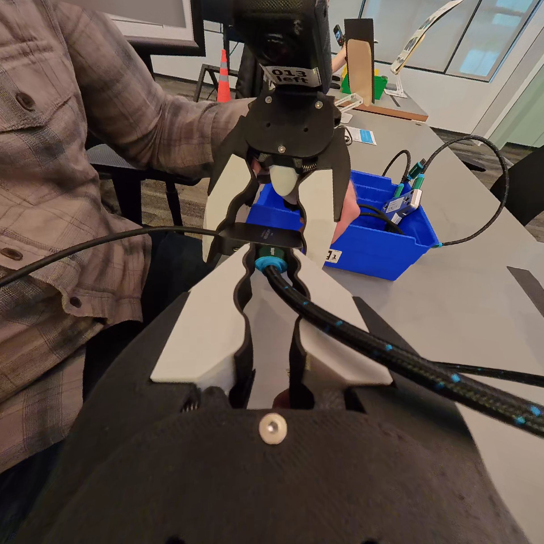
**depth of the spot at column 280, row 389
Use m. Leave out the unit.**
0.268

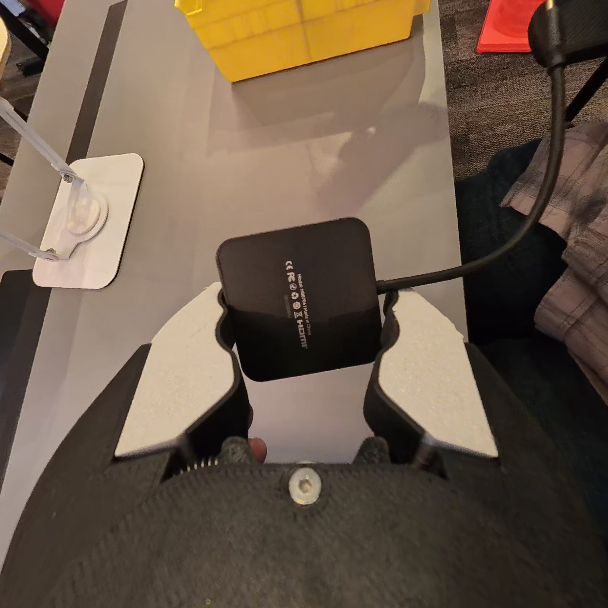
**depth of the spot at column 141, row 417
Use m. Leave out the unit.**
0.065

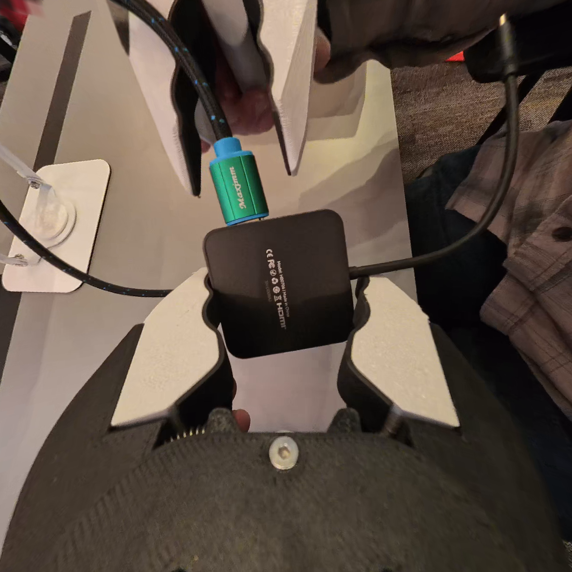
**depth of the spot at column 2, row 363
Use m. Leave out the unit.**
0.360

